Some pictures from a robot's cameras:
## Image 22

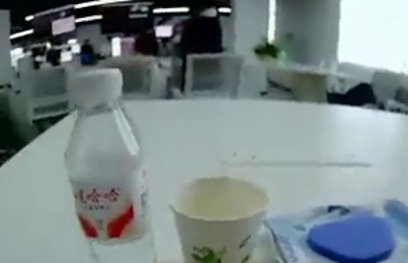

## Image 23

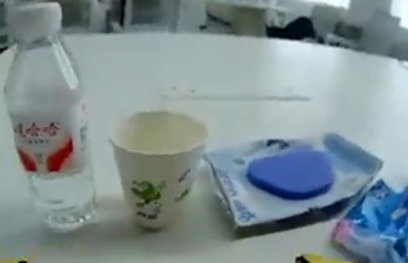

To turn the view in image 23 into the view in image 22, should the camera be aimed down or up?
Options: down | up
up

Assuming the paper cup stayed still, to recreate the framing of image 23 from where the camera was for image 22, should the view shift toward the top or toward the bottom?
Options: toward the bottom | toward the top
toward the bottom

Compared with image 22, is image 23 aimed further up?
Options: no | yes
no

